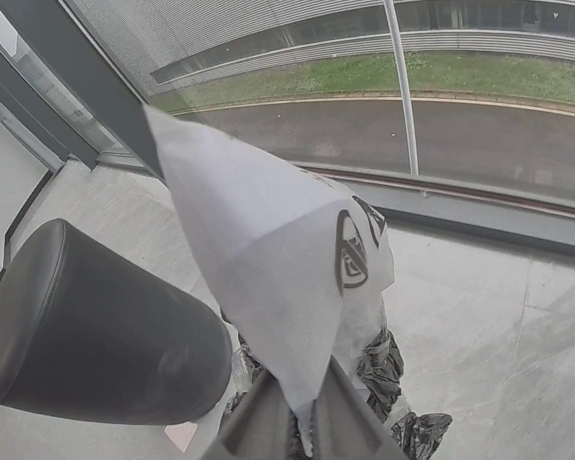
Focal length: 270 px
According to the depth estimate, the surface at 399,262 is 57.4 centimeters from the camera.
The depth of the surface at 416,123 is 42.5 centimeters.
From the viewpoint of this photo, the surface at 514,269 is 44.8 centimeters away.
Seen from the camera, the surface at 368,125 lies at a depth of 48.9 centimeters.
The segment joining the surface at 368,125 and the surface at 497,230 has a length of 34.3 centimeters.
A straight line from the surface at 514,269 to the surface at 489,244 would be 7.6 centimeters long.
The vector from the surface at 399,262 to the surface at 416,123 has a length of 30.2 centimeters.
